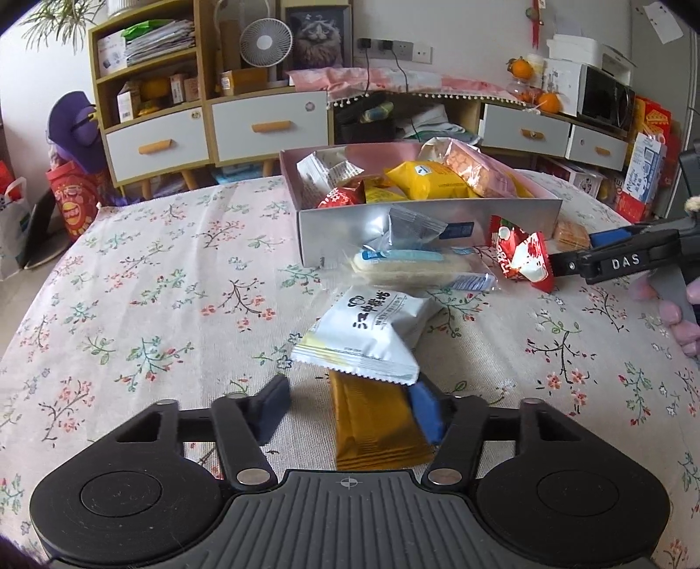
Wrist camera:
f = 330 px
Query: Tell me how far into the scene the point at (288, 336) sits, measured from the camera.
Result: Close to 19.2 cm.
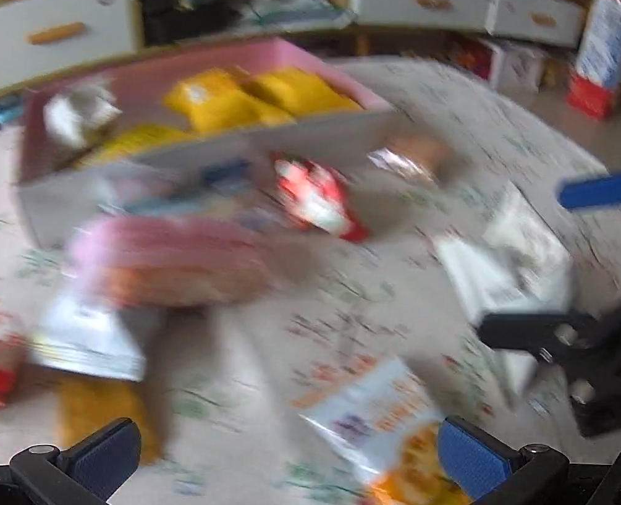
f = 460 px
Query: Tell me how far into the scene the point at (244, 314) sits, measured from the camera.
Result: Close to 21.5 cm.
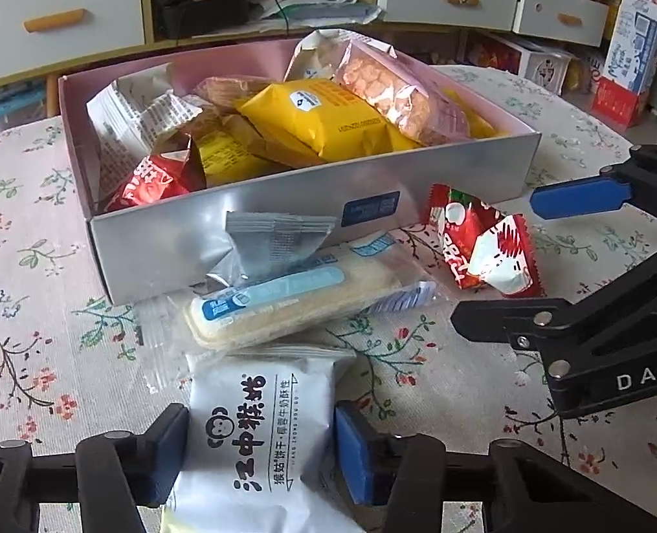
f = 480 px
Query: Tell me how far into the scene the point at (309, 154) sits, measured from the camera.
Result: Close to 21.8 cm.
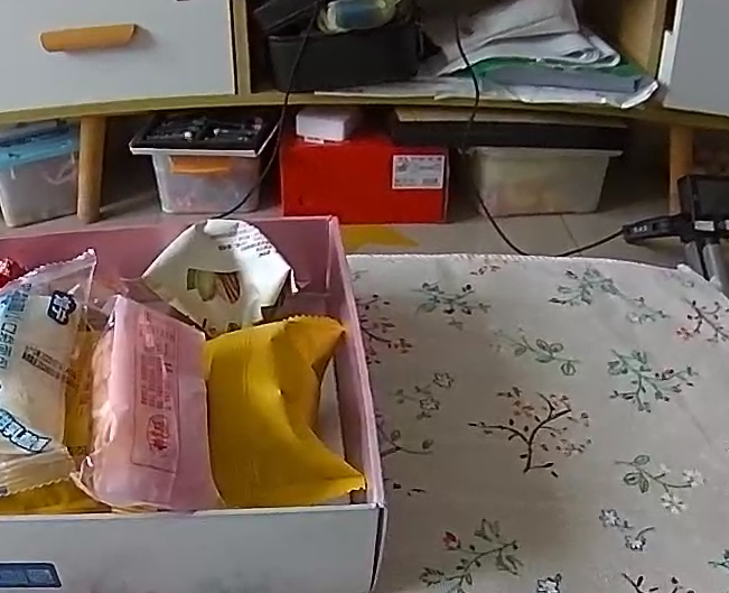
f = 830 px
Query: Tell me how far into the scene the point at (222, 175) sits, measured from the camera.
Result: Close to 112.8 cm.
